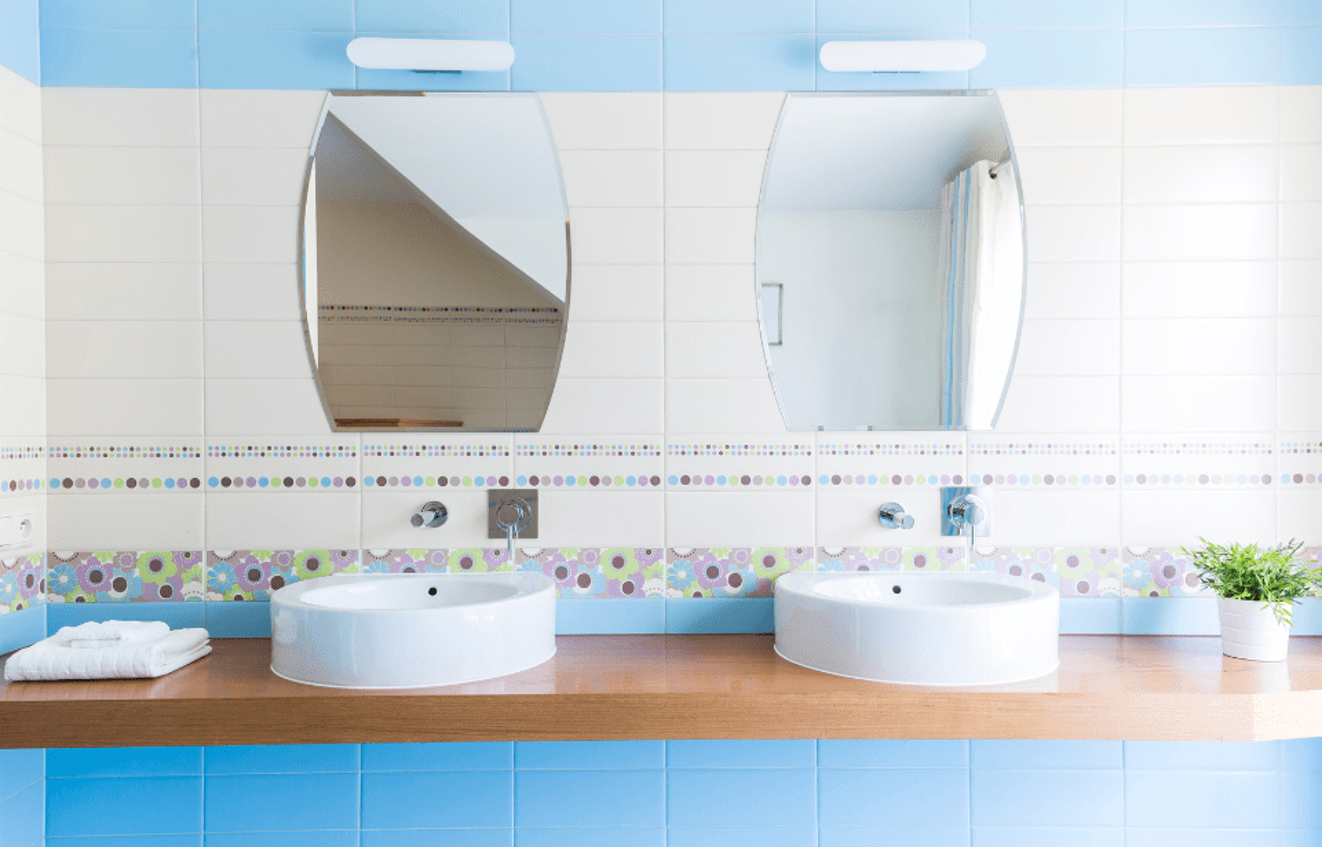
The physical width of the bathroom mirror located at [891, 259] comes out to forty-seven centimetres.
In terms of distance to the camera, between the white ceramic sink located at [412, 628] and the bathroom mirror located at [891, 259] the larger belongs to the bathroom mirror.
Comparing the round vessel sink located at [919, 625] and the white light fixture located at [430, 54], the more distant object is the white light fixture.
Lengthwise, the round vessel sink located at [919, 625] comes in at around forty-one centimetres.
